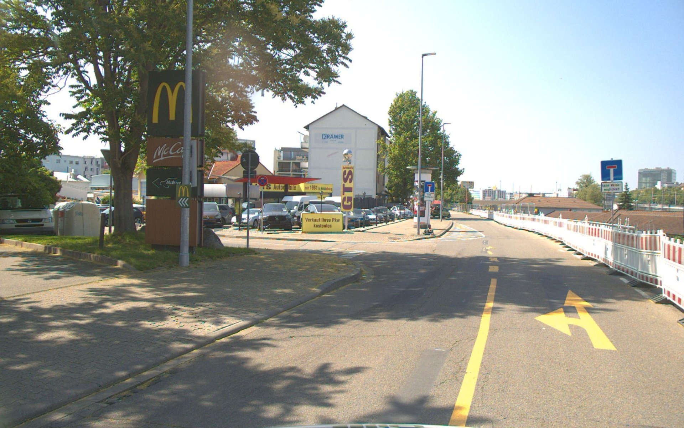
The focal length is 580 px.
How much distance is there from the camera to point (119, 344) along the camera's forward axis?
6.36 metres

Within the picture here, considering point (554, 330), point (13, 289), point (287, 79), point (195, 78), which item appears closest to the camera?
point (554, 330)

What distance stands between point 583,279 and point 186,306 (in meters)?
8.84

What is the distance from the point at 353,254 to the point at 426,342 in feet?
40.3

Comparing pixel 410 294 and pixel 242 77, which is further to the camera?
pixel 242 77

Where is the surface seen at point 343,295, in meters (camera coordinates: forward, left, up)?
(10.78, 0.07, -1.51)

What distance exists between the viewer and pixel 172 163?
1432 cm

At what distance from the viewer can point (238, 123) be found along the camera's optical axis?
16.8 meters

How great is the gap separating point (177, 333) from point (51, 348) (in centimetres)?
144

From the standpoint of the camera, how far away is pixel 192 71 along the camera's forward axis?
1301cm

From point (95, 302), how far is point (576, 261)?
13798 millimetres

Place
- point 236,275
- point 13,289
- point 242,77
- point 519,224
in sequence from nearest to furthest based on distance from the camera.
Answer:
point 13,289 < point 236,275 < point 242,77 < point 519,224

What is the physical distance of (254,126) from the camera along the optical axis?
16846 mm

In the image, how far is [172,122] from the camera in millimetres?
14321

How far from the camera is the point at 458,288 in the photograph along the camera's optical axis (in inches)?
457

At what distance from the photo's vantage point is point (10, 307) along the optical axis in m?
7.86

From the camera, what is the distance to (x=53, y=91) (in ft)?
48.0

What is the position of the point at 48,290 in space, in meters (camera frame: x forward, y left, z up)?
(9.27, 4.82, -1.23)

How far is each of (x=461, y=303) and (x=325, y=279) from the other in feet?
10.9

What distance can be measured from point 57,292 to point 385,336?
5364 mm

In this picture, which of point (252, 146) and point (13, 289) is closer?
point (13, 289)

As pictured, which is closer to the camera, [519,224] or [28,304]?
[28,304]

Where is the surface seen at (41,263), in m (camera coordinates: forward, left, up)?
(12.78, 6.80, -1.12)
